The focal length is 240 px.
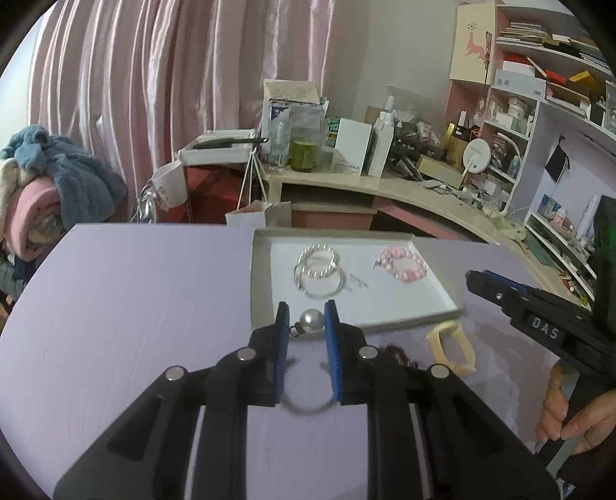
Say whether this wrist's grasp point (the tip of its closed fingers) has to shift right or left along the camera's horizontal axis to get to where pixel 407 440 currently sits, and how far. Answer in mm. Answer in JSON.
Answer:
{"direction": "right", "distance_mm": 23}

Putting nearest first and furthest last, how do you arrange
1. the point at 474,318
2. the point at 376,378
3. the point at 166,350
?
the point at 376,378
the point at 166,350
the point at 474,318

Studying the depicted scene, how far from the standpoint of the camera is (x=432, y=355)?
25.0 centimetres

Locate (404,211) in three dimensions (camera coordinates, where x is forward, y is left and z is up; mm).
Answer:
(749, -329, 135)

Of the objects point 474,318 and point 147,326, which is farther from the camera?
point 474,318

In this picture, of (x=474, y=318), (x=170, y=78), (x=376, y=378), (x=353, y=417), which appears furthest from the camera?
(x=170, y=78)

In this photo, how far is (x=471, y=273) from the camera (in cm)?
16.7

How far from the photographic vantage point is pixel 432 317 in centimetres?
27.5

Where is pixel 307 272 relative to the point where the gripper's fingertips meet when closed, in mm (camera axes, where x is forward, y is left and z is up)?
(215, -1, 4)

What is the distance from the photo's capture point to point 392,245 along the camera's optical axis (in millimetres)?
431

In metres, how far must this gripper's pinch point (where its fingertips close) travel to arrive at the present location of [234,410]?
0.086

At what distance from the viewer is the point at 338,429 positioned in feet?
0.582

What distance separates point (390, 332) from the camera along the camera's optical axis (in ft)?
0.910

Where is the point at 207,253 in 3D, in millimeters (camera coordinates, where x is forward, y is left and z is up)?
(353, 158, -3)

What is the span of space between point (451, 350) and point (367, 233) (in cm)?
24.7

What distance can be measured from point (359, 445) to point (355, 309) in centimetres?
17.5

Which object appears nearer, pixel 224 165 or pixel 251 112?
pixel 224 165

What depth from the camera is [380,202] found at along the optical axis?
786 mm

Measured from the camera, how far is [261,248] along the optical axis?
0.371 metres

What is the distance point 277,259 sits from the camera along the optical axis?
1.190 feet

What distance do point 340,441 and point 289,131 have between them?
0.724 m

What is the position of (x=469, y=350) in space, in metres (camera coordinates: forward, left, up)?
(0.233, -0.211, -0.129)

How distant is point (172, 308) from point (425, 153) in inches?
44.90

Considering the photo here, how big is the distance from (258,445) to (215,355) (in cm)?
10.8

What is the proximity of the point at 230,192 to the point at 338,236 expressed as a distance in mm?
437

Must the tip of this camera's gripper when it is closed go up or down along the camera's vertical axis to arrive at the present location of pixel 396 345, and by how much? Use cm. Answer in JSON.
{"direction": "down", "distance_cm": 8.0}

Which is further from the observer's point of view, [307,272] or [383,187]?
[383,187]
